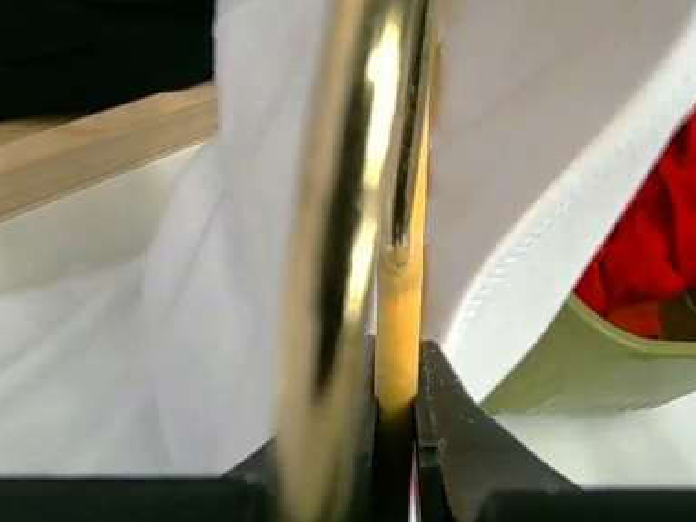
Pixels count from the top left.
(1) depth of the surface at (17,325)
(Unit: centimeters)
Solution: I'd estimate 42.9 cm.
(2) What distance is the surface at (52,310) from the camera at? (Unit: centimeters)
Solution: It's roughly 44.1 cm from the lens.
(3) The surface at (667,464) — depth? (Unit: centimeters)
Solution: I'd estimate 57.0 cm.
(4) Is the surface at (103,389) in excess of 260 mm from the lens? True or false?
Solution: true
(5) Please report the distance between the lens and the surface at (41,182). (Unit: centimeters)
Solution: Somewhere near 45.6 cm.
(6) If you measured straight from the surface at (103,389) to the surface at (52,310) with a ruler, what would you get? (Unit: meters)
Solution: Around 0.058 m.
